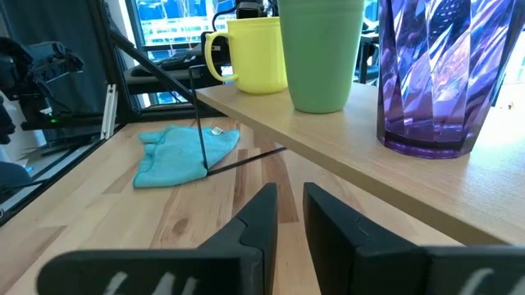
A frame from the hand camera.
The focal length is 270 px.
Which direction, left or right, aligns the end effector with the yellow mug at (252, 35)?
Left.
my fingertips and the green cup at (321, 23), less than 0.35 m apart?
Yes.
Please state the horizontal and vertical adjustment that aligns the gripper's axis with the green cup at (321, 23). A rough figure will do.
4 cm right, 8 cm up.
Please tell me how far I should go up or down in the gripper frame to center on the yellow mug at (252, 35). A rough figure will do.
7 cm up.
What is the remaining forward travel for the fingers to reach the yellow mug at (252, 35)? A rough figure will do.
~25 cm.
